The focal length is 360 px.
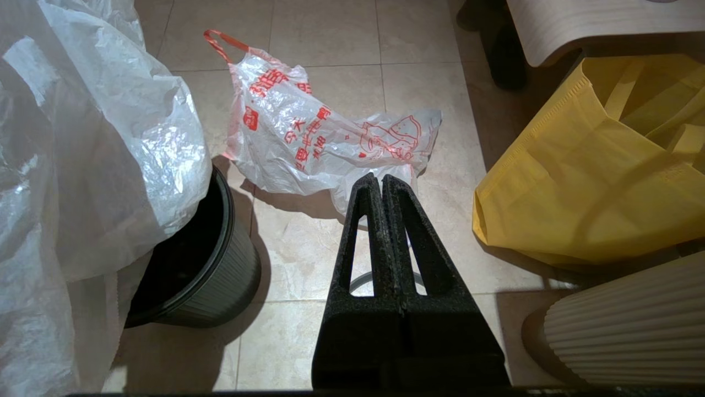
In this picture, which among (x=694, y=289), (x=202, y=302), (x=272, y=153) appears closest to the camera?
(x=694, y=289)

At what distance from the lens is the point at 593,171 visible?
471 mm

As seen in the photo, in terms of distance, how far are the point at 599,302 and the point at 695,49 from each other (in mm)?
352

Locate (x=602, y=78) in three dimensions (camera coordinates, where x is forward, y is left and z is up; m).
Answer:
(0.489, -0.351, 0.174)

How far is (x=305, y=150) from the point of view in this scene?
1.977 feet

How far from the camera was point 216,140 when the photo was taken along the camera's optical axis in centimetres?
81.4

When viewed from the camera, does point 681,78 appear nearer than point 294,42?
Yes

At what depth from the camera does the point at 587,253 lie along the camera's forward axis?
559 mm

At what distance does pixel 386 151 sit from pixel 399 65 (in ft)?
1.120

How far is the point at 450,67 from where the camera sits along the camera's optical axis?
2.939 feet

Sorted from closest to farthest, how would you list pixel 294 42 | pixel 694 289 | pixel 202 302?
pixel 694 289 < pixel 202 302 < pixel 294 42

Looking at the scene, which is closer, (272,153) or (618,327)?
(618,327)

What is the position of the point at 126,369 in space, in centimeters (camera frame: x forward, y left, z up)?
(62.8, 40.5, -30.0)

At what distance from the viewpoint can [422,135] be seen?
2.455 ft

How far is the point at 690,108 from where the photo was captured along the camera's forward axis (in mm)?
464

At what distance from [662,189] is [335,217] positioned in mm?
525

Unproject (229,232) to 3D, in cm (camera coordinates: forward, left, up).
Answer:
(47.3, 16.4, -4.1)

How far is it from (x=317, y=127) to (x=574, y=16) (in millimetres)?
397

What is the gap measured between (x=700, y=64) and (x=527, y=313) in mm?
457

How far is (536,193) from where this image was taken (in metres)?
0.564

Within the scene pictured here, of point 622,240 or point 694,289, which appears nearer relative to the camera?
point 694,289

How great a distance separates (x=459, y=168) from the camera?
78.2cm

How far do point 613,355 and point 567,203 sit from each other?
0.700 feet
